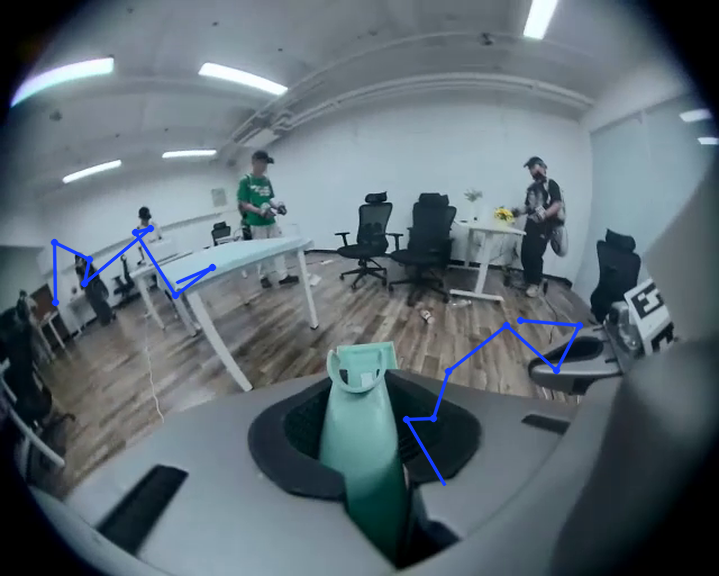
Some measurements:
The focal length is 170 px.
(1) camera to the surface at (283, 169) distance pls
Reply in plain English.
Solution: Around 331cm.
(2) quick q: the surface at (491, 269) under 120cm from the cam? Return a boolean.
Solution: false
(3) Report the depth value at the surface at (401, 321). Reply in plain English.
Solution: Around 141cm.
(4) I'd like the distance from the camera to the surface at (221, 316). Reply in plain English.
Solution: Around 158cm.
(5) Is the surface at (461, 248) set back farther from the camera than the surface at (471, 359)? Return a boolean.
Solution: true
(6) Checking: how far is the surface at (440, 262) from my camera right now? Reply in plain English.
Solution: The surface at (440, 262) sits about 141cm away.
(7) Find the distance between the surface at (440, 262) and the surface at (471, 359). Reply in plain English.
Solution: About 83cm apart.
